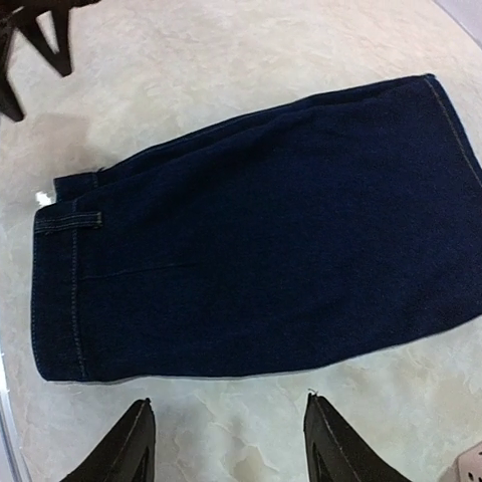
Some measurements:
Suppose two grippers wait at opposite side edges of the image. Which one, left or right, has the shorter reach to the pink perforated basket at (x=475, y=466)? right
Reading the camera's view from left to right, is the gripper reached after the denim at (x=320, y=230)? no
